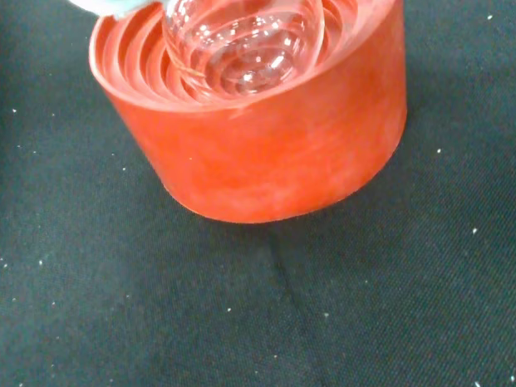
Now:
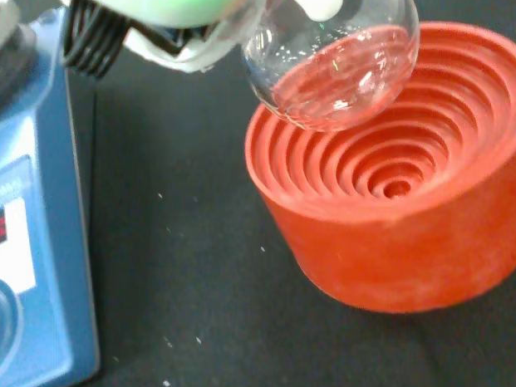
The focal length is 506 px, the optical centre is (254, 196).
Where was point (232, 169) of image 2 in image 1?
hidden
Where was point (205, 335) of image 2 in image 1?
[49, 257]
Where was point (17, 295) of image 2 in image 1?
out of view
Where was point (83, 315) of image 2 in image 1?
out of view
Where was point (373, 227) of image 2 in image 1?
[220, 116]
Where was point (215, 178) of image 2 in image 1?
[79, 92]
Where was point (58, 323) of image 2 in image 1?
out of view
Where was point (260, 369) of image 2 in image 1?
[107, 287]
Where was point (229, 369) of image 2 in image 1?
[72, 289]
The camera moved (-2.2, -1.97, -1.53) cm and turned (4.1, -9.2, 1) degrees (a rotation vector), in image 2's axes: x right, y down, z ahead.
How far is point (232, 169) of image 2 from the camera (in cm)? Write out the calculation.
In image 1: hidden, so can't triangulate
Estimated depth ≈ 26.0 cm
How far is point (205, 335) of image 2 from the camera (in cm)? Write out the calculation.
In image 1: (49, 257)
Lens distortion: small
Without the rotation = (49, 257) rotated by (-4.1, 9.2, -1) degrees = (138, 293)
Parallax in x = 138 − 205 = -67 px
Pixels from centre = 138 − 254 = -116 px
Depth = (focal length × move right − pixels from centre × move ahead) ÷ parallax = (506 × (-2.2) − (-116) × (-1.53)) ÷ (-67) = (-1113.2 − 177.48) ÷ (-67) = -1290.68 ÷ (-67) = 19.3 cm
